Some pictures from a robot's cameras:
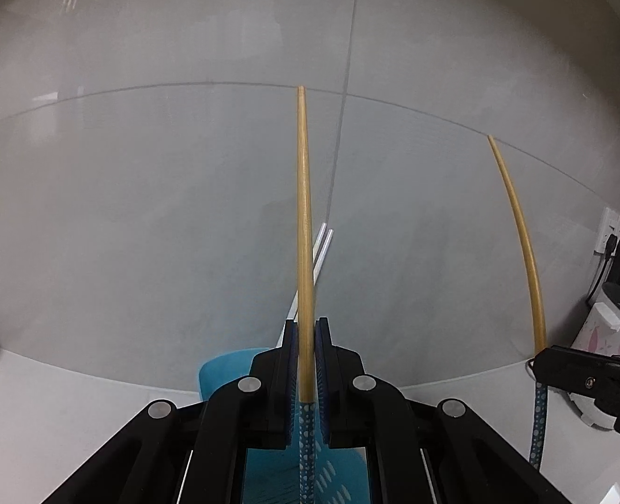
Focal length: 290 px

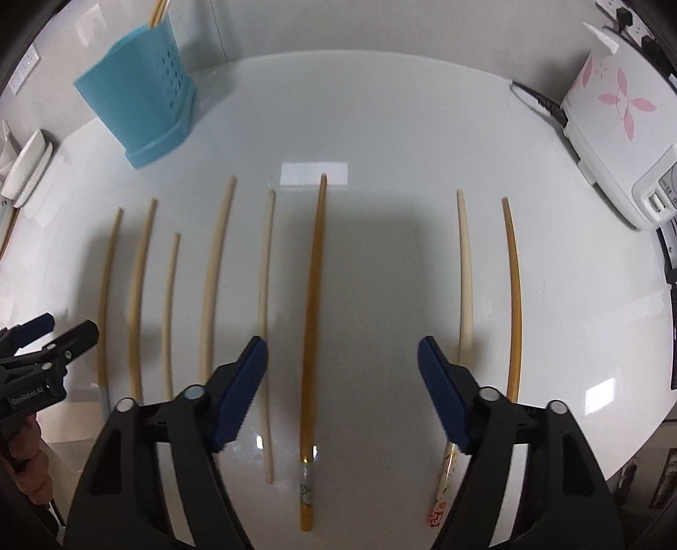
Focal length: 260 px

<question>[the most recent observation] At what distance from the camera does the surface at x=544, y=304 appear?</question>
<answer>The distance from the camera to the surface at x=544, y=304 is 15.2 centimeters.</answer>
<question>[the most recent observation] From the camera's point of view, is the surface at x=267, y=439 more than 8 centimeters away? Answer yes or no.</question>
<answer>Yes.</answer>
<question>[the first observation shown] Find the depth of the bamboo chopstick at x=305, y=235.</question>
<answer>The bamboo chopstick at x=305, y=235 has a depth from the camera of 13.4 centimeters.</answer>
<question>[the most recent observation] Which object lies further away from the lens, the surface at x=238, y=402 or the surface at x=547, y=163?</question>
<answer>Out of the surface at x=238, y=402 and the surface at x=547, y=163, the one further from the camera is the surface at x=547, y=163.</answer>
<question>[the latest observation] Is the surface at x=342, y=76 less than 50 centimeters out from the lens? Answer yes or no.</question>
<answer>Yes.</answer>
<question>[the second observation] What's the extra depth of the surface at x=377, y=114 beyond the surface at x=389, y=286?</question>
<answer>The camera's distance to the surface at x=377, y=114 is greater than its distance to the surface at x=389, y=286 by 5.4 centimeters.</answer>
